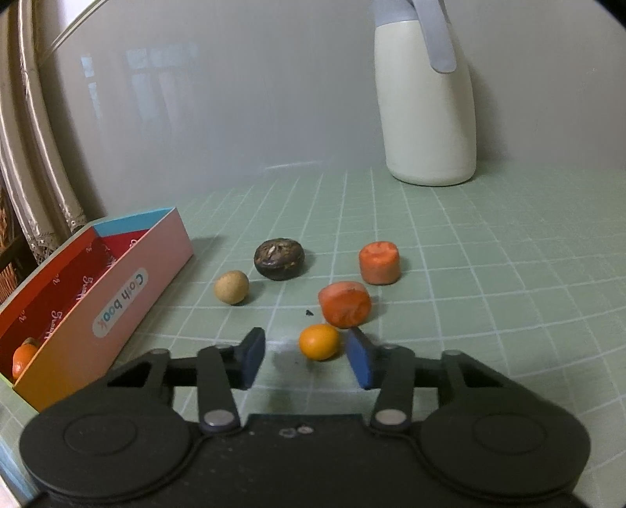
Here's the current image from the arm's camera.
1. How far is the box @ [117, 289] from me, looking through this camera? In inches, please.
7.9 inches
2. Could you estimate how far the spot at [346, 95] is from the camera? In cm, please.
40.0 centimetres
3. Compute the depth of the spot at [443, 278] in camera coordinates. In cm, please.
19.8 centimetres
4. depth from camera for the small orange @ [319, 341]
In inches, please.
6.1 inches
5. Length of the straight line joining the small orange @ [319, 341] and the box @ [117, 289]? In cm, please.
16.7 centimetres
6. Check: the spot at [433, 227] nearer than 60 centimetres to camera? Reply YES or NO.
YES
